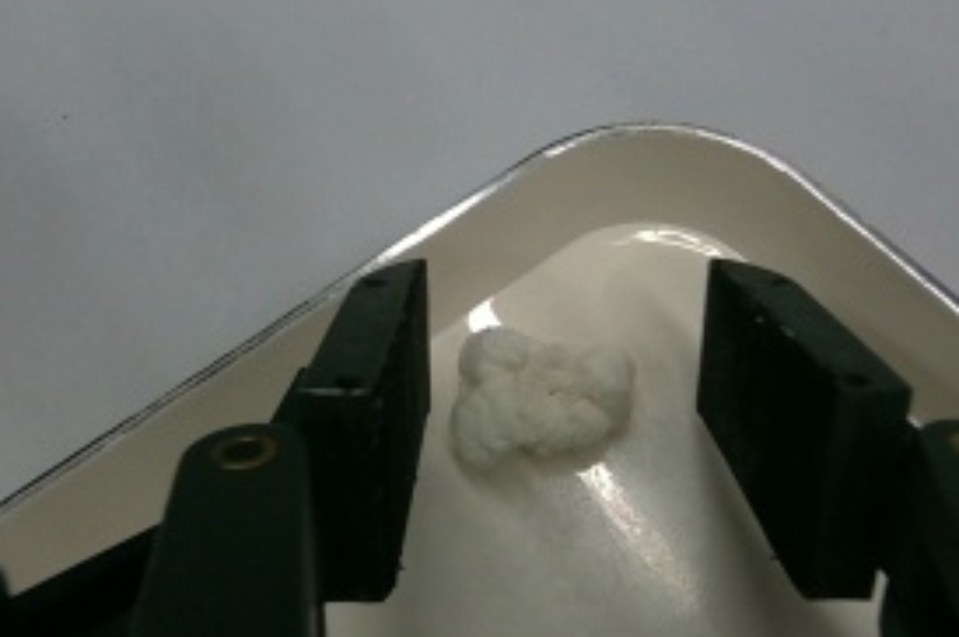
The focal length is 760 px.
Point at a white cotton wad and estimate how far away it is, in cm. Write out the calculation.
Location: (544, 404)
Edges: (460, 397), (628, 397)
Apparent size = 628 - 460 = 168 px
Physical size ≈ 2.3 cm
Distance = focal length × physical size / apparent size = 760 × 2.3 / 168 = 10.4 cm
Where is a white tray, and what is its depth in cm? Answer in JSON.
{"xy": [593, 575], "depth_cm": 10.3}
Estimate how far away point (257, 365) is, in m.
0.11
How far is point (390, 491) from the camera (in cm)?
7.5
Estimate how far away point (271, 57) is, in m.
0.16
